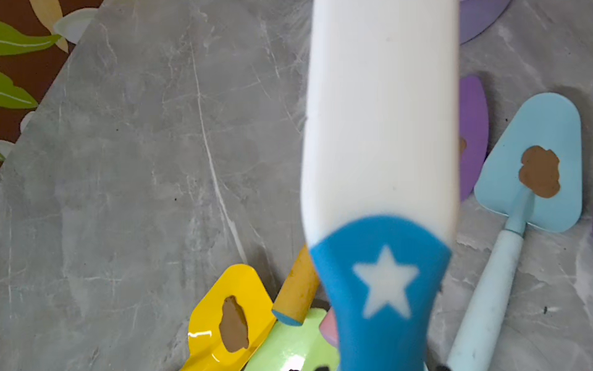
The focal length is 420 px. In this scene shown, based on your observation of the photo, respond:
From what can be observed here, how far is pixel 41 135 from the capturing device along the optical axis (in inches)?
23.01

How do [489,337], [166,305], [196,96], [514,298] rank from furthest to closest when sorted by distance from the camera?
1. [196,96]
2. [166,305]
3. [514,298]
4. [489,337]

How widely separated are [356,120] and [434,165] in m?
0.019

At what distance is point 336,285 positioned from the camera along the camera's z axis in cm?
8.1

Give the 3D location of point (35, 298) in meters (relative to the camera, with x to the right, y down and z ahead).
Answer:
(-0.259, 0.105, 0.496)

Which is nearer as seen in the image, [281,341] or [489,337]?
[489,337]

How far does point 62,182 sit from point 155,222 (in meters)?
0.158

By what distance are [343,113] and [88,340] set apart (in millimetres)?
433

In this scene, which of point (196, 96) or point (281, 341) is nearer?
point (281, 341)

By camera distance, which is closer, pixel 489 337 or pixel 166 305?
pixel 489 337

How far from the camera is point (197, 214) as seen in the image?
0.426 metres

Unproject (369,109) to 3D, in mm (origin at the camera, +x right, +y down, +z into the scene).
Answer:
(16, -15, 87)

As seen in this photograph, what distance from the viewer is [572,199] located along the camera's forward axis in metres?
0.256

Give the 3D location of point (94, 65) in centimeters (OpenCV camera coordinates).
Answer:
(-24.8, -14.6, 57.9)

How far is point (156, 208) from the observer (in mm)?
453

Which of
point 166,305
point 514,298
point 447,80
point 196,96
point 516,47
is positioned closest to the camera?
point 447,80

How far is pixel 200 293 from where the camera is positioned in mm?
398

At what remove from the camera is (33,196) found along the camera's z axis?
1.808ft

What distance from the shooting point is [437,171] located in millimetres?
85

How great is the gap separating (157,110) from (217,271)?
0.650 feet

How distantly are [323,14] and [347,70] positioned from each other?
0.014m

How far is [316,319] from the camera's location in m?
0.329

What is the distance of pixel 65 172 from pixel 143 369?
248 mm
